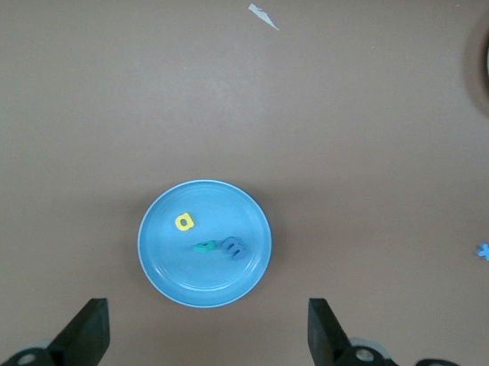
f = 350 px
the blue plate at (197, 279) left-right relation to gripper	left
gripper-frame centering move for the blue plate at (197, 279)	left by 4.2 cm, then down by 13.0 cm
